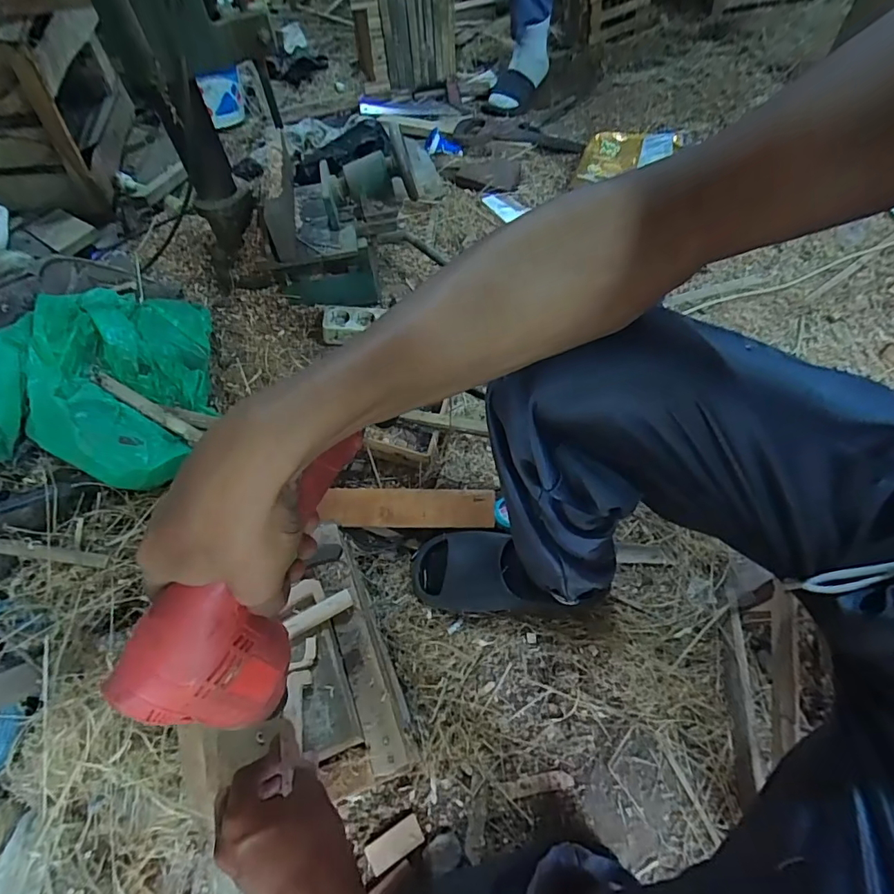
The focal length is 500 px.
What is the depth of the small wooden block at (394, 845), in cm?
54.9
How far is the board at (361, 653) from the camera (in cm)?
50.8
